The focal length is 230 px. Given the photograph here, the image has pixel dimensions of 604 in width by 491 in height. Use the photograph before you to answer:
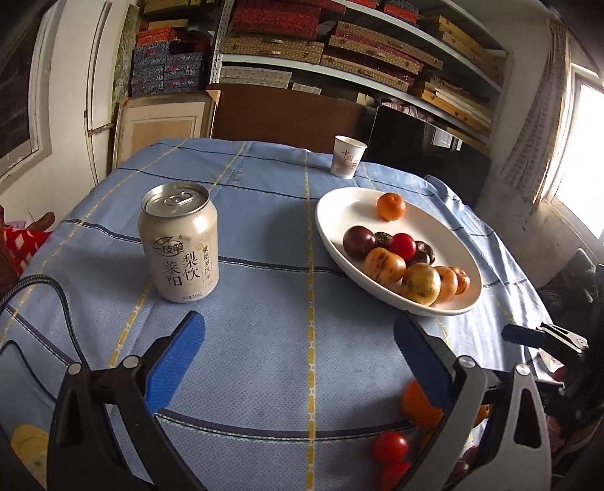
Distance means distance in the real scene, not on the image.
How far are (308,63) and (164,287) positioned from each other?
1294 millimetres

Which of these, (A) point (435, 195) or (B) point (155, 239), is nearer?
(B) point (155, 239)

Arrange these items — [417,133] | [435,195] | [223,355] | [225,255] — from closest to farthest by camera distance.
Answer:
[223,355] → [225,255] → [435,195] → [417,133]

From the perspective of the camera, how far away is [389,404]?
14.8cm

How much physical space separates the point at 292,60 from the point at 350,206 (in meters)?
1.10

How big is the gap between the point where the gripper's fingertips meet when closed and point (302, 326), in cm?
7.3

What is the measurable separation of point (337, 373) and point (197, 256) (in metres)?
0.14

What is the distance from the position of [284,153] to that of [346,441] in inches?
22.05

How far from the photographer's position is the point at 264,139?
3.845ft

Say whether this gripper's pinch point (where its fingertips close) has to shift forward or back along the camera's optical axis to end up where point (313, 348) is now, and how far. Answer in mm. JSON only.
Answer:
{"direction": "forward", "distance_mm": 50}

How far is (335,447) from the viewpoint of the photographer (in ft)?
0.39

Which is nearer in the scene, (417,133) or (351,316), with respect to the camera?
(351,316)

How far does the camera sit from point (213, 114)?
1024 millimetres

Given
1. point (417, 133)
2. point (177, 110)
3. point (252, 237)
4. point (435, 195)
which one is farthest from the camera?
point (417, 133)

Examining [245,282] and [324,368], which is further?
[245,282]

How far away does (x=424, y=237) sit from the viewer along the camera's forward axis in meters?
0.35

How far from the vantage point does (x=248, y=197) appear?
345mm

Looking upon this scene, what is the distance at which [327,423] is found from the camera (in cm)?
13.3

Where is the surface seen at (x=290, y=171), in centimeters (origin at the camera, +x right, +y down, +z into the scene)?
(-1.8, -16.0, 46.0)

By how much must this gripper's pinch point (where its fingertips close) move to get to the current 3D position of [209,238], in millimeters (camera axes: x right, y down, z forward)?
(-65, -43, 31)

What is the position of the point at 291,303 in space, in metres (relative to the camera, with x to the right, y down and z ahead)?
(-0.007, 0.051, 0.212)

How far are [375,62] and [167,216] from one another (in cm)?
141.2

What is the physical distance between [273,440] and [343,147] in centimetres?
48.9

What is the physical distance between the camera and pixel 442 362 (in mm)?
65

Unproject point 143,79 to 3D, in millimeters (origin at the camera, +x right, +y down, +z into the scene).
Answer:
(-969, -1056, 904)

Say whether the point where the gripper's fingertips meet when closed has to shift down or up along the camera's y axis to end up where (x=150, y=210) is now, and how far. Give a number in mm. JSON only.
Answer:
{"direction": "up", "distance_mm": 62}

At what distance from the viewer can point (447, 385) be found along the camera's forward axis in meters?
0.06
